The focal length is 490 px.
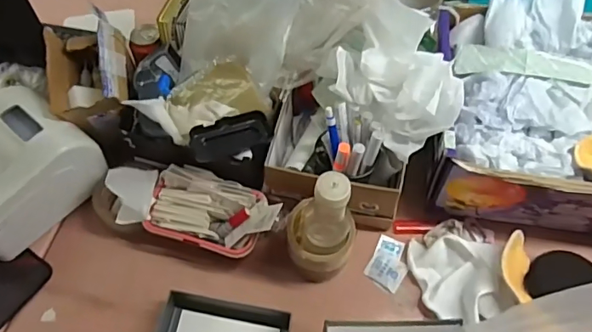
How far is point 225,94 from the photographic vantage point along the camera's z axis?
0.684 meters

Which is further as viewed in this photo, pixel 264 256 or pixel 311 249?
pixel 264 256

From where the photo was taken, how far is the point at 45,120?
0.661m

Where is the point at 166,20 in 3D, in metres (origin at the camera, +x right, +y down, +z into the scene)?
(-0.205, -0.229, 0.742)

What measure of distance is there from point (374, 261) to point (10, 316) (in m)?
0.493

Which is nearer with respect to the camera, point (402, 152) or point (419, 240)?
point (402, 152)

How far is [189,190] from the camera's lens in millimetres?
682

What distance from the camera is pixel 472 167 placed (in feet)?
2.010

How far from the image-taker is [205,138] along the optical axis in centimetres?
64.7

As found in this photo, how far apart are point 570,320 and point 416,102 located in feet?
0.907

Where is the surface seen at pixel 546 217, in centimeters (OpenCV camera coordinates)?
(34.0, 6.8, 68.9)

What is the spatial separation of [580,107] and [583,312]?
0.295 metres

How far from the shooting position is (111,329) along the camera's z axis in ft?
2.087

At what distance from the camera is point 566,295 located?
503 millimetres

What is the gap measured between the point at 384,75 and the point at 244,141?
205mm

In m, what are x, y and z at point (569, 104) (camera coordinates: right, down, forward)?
(0.365, -0.085, 0.663)

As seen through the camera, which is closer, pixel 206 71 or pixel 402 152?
pixel 402 152

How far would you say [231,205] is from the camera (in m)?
0.680

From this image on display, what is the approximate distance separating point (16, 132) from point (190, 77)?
0.816 feet

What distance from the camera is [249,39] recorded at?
686 mm

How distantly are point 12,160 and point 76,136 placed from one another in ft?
0.276
